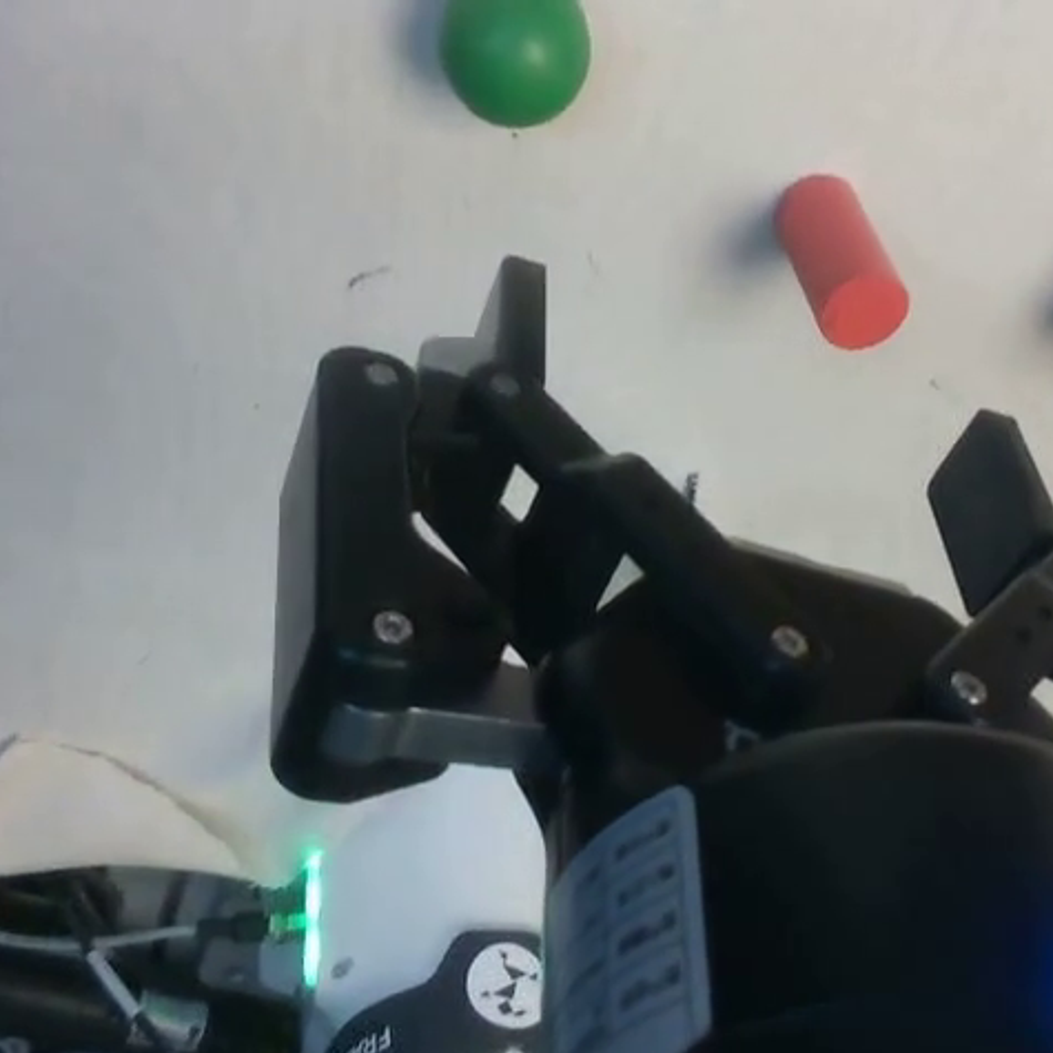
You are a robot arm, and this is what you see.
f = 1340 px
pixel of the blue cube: No blue cube in view.
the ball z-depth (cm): 37.1
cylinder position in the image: (841,262)
